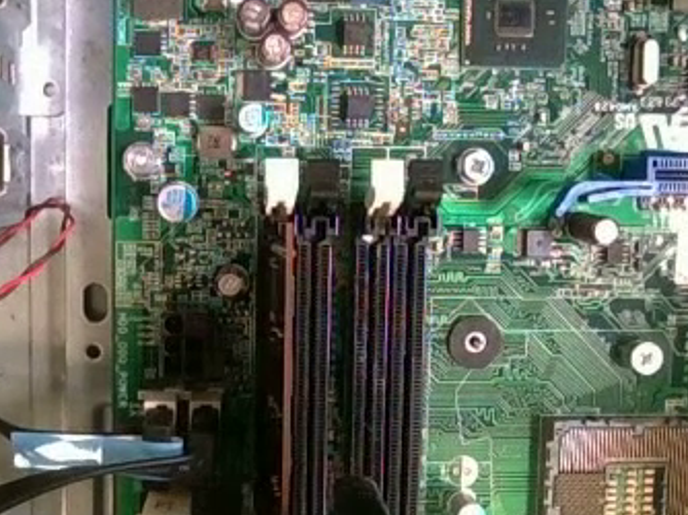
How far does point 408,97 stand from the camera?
180 mm

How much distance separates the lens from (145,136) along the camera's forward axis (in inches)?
6.73

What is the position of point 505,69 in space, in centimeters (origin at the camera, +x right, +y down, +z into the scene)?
(3.5, -4.1, 18.3)

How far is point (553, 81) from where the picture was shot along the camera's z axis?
0.19 meters

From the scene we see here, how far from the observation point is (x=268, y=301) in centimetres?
17.2

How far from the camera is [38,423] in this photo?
0.598ft

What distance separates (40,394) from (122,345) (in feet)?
0.09

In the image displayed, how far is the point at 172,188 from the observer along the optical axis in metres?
0.16

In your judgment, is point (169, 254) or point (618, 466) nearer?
point (169, 254)

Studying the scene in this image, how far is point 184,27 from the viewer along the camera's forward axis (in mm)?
170

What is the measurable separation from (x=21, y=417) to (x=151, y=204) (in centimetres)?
6.0

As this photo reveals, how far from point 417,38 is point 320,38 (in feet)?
0.07

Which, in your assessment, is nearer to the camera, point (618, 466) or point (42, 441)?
point (42, 441)

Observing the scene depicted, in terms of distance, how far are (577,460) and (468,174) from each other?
7.0cm

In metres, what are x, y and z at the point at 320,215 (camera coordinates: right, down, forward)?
(-0.005, -0.008, 0.161)

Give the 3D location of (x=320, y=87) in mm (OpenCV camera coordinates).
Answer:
(-5, -37, 177)

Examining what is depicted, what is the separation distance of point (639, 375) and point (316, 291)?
0.08m

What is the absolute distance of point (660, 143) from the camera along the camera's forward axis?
0.630ft

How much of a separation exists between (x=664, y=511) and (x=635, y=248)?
6.1 centimetres

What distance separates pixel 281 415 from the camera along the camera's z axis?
169mm
